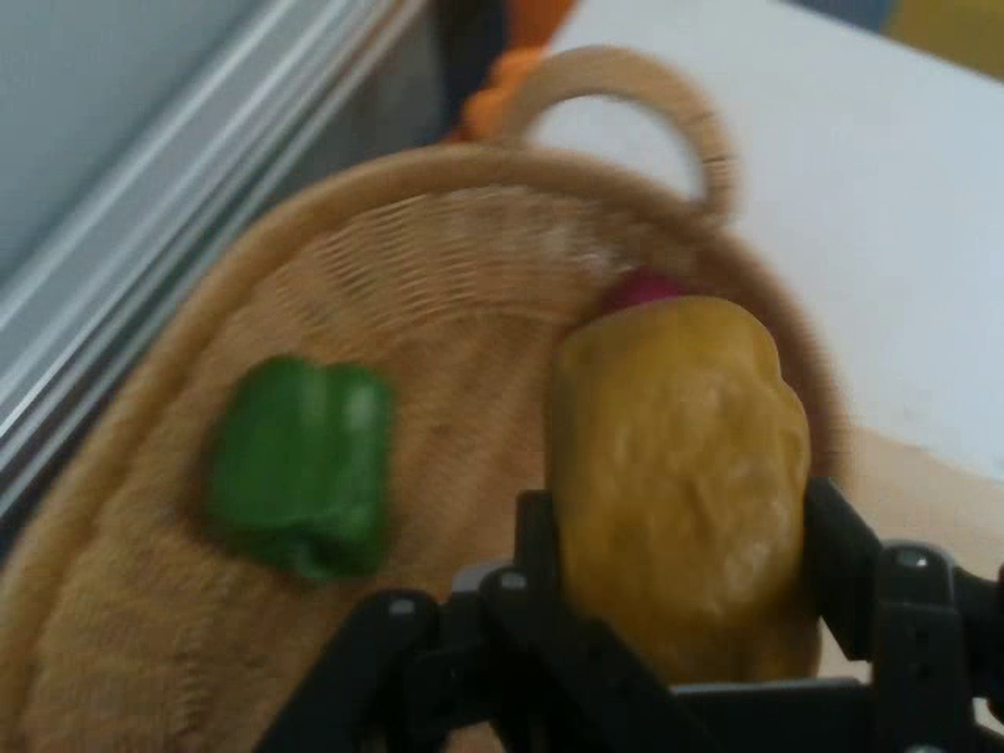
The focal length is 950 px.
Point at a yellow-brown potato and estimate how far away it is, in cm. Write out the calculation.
Position in the image: (678, 463)
Opposite edges: (555, 496), (804, 484)
Size in pixels = sqrt((804 - 555)^2 + (496 - 484)^2) = 249 px
Real size: about 4.4 cm
Distance from the camera = focal length * real size / size in pixels = 950 * 4.4 / 249 = 16.8 cm
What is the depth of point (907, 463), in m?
0.421
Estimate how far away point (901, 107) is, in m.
0.535
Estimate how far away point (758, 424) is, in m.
0.170
